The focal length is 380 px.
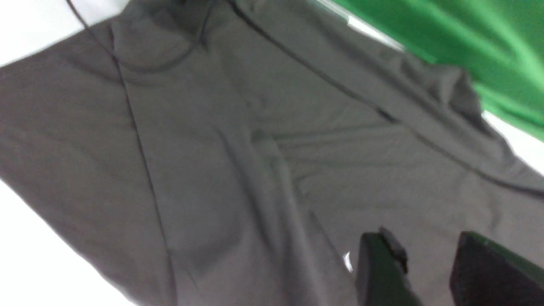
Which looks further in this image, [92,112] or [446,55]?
[446,55]

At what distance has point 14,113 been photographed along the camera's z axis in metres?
0.427

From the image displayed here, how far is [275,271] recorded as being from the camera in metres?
0.388

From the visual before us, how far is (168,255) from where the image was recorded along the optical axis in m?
0.377

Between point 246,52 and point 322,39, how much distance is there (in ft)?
0.404

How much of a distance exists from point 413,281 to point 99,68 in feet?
1.454

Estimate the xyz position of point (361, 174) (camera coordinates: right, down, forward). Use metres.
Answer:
(0.099, 0.017, 0.469)

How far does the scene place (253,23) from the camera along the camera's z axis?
0.575 meters

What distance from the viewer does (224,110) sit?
0.482 m

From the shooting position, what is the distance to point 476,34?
551 mm

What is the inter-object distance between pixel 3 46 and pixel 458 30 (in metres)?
0.606

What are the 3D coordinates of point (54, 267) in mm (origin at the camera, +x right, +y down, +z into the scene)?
(-205, 98, 353)

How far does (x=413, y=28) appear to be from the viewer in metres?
0.601

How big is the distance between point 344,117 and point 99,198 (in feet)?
1.016

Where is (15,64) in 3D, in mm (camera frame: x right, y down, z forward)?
(-315, -114, 460)

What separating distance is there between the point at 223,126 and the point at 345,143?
0.155 meters

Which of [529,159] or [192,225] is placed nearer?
[192,225]

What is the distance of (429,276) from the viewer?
1.369 feet

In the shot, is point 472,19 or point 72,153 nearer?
point 72,153

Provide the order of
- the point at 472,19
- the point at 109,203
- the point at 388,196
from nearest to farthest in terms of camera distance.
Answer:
1. the point at 109,203
2. the point at 388,196
3. the point at 472,19

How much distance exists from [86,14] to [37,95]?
14.6 cm

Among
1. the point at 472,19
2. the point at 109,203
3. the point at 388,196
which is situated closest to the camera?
the point at 109,203

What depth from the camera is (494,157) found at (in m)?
0.517
